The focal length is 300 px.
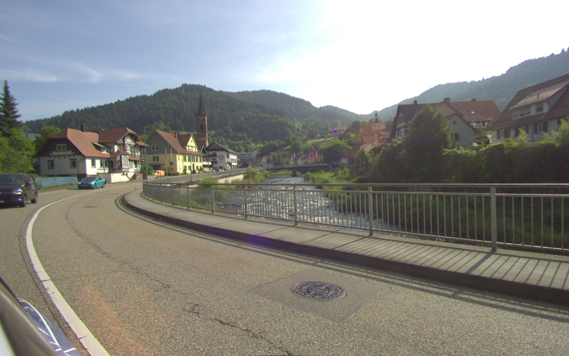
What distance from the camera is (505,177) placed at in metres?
31.9

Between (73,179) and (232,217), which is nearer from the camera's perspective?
(232,217)

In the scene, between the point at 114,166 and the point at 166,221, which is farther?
the point at 114,166

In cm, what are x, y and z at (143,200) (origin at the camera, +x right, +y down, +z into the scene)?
(-980, 164, 2125)

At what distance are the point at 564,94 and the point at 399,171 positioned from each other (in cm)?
2182

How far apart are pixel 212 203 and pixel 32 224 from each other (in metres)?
6.66

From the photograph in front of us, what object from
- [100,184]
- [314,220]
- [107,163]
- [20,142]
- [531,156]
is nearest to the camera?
[314,220]

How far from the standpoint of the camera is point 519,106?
42.8m

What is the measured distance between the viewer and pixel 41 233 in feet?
29.6

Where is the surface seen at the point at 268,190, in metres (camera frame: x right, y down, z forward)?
(-0.39, 0.43, 9.47)

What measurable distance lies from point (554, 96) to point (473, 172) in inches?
640

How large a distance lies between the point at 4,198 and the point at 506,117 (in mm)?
61255

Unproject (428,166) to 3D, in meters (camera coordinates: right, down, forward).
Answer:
(19.87, -1.36, 39.52)

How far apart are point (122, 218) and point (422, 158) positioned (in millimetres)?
38129

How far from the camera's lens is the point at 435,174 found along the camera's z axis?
1527 inches

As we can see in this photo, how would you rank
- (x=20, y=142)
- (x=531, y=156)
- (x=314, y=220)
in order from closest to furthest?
(x=314, y=220), (x=531, y=156), (x=20, y=142)

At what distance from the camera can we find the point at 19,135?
43.0 meters

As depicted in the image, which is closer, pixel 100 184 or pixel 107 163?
pixel 100 184

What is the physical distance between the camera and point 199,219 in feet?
35.7

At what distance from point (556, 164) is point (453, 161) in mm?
9336

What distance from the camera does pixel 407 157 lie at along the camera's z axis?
43795mm

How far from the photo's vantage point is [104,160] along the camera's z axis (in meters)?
56.4

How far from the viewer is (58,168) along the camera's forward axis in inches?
2039
